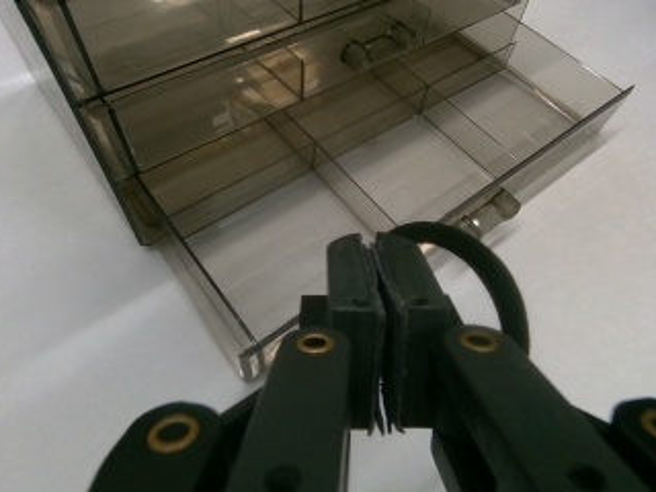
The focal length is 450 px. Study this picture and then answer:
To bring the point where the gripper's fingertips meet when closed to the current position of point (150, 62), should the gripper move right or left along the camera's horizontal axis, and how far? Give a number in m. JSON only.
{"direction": "left", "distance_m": 0.061}

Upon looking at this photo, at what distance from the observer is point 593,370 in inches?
6.70

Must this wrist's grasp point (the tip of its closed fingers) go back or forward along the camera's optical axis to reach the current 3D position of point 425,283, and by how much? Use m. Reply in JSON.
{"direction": "back", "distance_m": 0.033}

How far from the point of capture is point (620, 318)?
18.3cm

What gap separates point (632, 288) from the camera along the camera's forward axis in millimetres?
192

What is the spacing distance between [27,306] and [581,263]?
22.9 centimetres

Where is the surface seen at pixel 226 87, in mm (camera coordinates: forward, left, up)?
(154, 35, 55)

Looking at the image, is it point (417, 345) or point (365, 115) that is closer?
point (417, 345)

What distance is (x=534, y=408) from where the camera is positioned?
0.056m

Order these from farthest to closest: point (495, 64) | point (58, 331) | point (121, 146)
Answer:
point (495, 64) → point (58, 331) → point (121, 146)

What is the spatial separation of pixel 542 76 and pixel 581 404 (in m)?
0.184

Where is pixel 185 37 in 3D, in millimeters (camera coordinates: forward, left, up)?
(132, 43, 62)

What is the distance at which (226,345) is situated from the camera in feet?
0.539

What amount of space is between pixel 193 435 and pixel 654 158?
27.3cm

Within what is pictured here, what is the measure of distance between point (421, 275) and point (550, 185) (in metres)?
0.170

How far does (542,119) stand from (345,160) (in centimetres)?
11.7

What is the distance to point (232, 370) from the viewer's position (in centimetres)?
16.0

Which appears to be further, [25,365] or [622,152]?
[622,152]

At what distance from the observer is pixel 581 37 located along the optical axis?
0.299 m

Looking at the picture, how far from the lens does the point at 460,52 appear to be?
0.261 meters

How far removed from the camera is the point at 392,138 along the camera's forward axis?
0.758 ft

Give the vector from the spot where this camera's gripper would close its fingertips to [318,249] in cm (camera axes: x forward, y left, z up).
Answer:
(7.7, 1.2, 0.6)

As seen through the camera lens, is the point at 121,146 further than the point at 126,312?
No

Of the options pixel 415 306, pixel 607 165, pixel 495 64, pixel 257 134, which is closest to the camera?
pixel 415 306

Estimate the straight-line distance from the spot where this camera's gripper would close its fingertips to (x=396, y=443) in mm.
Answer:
71

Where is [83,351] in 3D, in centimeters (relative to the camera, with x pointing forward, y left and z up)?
(15.9, 8.9, -3.8)

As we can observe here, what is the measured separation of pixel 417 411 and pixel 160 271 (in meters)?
0.132
